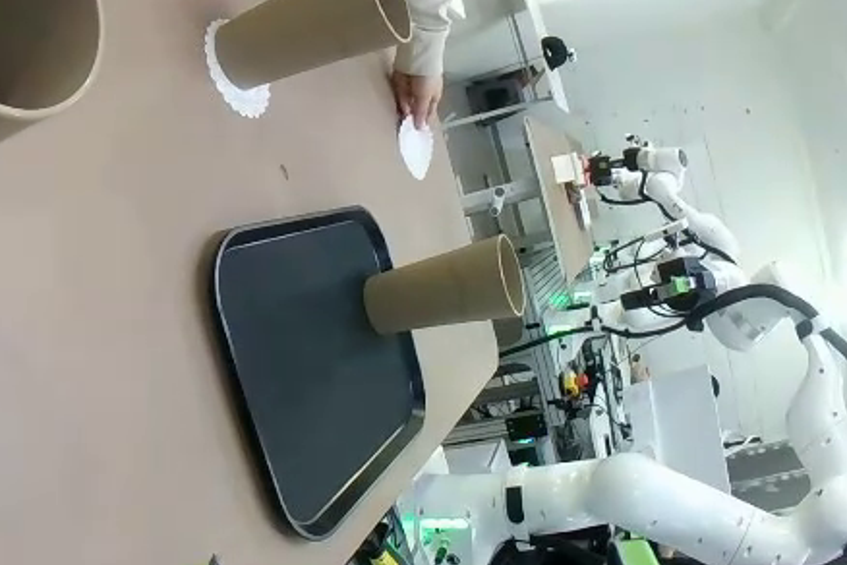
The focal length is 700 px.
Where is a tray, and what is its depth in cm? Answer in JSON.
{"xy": [329, 387], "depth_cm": 64.4}
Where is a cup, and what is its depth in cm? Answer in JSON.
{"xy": [474, 281], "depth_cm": 68.7}
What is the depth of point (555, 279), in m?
2.844
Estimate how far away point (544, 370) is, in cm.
244.6
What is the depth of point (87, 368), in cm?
38.1
